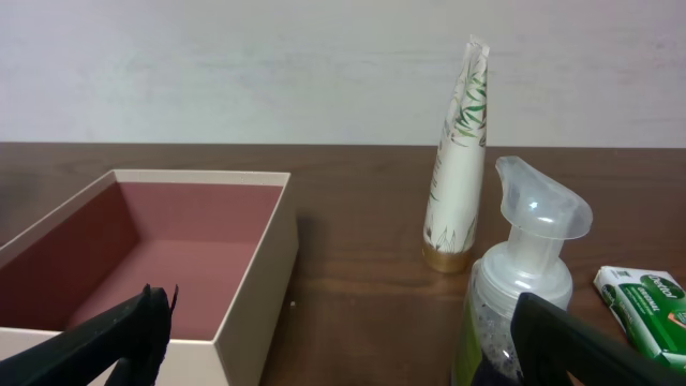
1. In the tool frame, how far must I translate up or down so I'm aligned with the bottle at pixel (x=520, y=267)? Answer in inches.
The TCP, moving up or down in the gripper's own frame to center on the bottle at pixel (x=520, y=267), needs to go 1.1 in down.
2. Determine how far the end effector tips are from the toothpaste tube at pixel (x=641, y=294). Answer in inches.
The toothpaste tube at pixel (x=641, y=294) is 11.9 in away.
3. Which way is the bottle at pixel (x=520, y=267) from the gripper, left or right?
I'm going with right.
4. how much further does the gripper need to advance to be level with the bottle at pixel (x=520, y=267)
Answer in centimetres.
That'd be 6.0 cm.
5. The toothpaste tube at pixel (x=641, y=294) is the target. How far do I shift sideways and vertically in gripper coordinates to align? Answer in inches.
The alignment correction needed for the toothpaste tube at pixel (x=641, y=294) in the end effector's frame is 9.4 in right and 4.6 in down.
